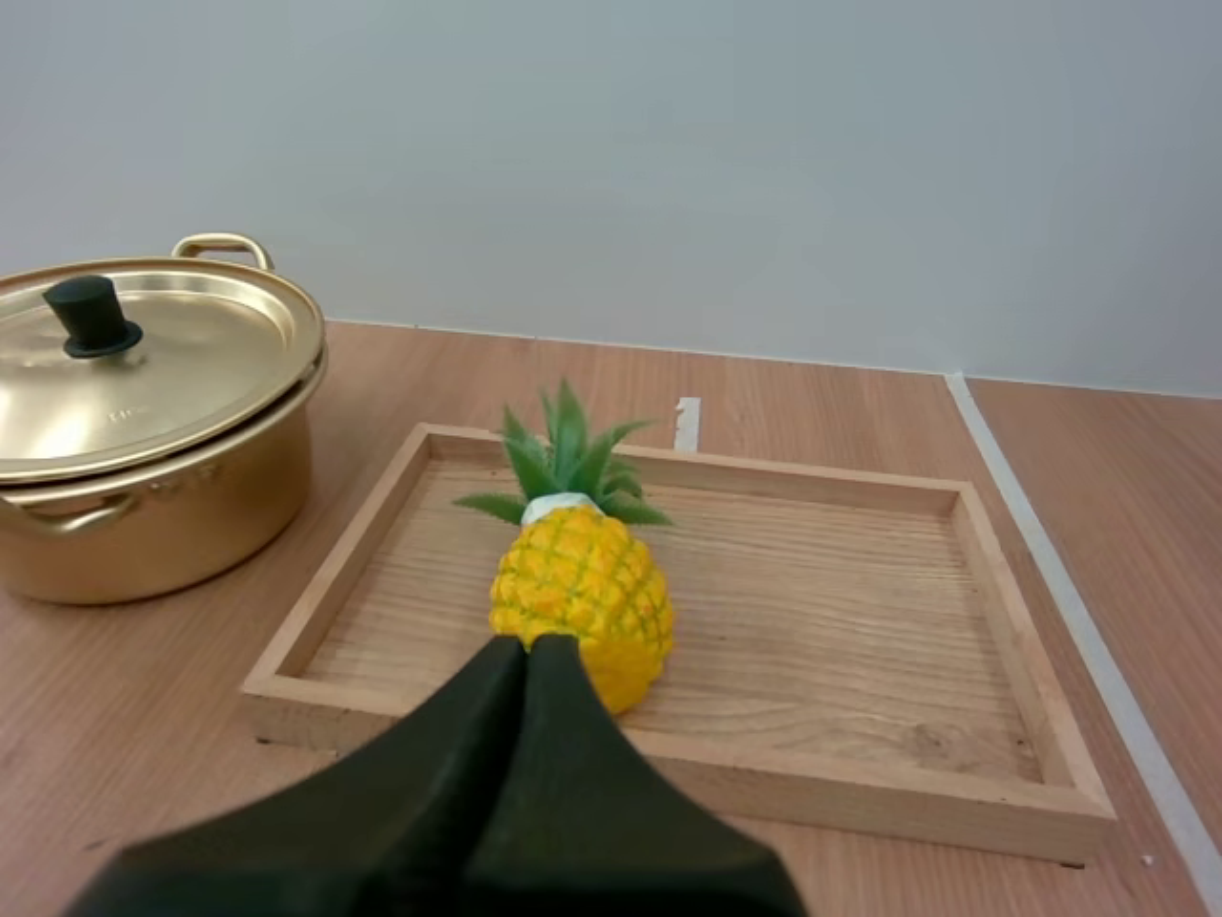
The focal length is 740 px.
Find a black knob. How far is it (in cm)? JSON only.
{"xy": [86, 306], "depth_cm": 27.7}
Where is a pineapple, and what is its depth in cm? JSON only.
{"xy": [575, 577], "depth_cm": 21.4}
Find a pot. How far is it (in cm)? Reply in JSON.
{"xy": [155, 392], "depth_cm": 27.7}
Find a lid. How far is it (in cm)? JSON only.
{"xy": [134, 358], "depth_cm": 29.0}
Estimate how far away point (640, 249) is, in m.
0.445
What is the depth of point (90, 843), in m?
0.213
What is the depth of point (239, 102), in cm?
42.1
